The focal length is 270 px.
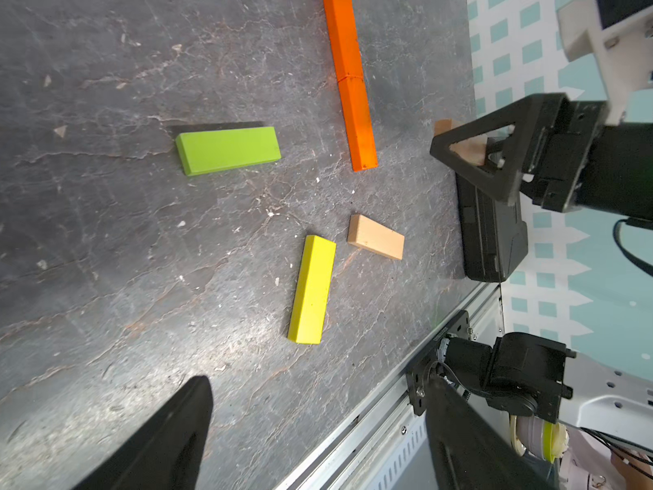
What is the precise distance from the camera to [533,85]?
0.538m

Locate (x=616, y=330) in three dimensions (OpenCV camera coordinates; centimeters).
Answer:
(53.3, 14.8, 53.1)

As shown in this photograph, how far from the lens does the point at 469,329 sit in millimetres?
496

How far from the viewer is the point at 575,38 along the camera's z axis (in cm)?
20.1

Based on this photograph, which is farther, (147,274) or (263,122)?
(263,122)

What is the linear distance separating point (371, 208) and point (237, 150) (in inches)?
6.99

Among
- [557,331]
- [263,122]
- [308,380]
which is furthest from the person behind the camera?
[557,331]

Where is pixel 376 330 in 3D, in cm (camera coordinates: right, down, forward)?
(5.9, 9.5, 33.3)

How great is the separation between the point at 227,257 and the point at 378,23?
0.330 metres

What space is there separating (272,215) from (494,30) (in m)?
0.639

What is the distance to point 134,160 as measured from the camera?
0.163 meters

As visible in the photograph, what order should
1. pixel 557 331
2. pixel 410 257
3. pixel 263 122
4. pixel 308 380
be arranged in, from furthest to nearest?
pixel 557 331
pixel 410 257
pixel 308 380
pixel 263 122

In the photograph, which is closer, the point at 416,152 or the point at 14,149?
the point at 14,149

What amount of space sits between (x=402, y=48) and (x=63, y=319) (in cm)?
44.6

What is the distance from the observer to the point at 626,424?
295 millimetres

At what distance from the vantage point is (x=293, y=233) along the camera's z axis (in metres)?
0.247

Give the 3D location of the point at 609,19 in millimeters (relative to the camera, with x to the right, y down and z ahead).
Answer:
(190, -142, 188)

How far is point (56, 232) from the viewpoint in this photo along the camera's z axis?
13.9 cm

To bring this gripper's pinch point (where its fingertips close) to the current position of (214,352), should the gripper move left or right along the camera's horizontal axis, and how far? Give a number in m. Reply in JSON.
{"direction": "left", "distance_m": 0.078}

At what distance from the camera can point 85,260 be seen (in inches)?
5.81

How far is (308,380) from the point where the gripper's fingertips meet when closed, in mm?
178

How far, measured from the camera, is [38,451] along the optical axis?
0.136 metres

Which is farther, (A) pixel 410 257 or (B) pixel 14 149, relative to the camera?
(A) pixel 410 257

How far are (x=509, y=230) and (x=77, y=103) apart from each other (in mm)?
585

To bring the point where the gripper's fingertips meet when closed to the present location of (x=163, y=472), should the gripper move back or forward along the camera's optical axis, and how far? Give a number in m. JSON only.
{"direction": "back", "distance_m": 0.023}

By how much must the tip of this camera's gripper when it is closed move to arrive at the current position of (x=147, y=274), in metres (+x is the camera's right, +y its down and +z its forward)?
(-0.109, -0.031, 0.072)

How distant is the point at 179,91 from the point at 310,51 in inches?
5.52
